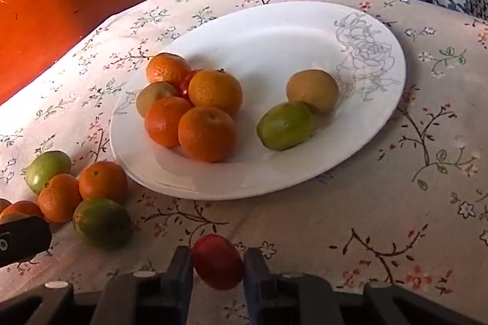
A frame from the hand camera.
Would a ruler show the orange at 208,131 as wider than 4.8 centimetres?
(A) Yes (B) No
(B) No
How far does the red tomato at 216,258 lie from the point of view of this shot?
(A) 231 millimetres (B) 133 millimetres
(B) 133 millimetres
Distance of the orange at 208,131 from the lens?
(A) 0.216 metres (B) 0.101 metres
(A) 0.216 metres
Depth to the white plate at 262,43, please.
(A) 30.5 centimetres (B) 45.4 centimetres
(A) 30.5 centimetres
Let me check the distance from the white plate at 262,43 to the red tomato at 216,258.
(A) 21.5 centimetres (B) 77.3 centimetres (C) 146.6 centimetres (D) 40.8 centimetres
(A) 21.5 centimetres
